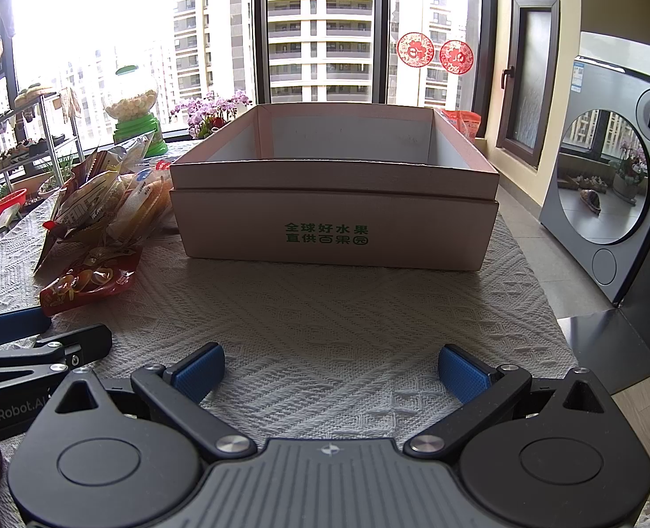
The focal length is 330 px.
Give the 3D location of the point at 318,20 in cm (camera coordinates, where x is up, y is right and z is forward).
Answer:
(138.1, -4.3, 149.2)

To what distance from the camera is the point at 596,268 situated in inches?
36.76

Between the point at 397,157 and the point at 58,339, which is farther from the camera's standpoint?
the point at 397,157

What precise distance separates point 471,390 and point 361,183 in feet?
0.38

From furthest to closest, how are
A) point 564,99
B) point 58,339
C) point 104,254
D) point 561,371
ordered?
point 564,99, point 104,254, point 561,371, point 58,339

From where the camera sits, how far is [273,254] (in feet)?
0.66

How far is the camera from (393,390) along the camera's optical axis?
13.5cm

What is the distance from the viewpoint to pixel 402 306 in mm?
175

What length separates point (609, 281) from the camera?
2.839 feet

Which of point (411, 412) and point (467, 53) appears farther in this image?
point (467, 53)

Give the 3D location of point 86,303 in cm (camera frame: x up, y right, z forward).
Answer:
(-2.3, -14.4, 16.0)

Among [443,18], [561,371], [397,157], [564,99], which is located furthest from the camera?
[443,18]

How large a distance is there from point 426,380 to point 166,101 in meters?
2.22

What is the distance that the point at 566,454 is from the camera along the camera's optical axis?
42mm

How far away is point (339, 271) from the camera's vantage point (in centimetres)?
19.9

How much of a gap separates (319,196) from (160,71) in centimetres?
214.6

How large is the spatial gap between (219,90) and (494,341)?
2.06 meters

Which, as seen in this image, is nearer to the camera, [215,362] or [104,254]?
[215,362]

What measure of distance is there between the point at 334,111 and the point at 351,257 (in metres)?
0.20

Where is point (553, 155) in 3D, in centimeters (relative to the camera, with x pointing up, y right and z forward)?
(51.0, 105.5, 119.2)

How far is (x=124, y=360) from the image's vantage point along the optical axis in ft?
0.47

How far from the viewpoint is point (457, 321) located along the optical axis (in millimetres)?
165

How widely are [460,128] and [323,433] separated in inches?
76.93
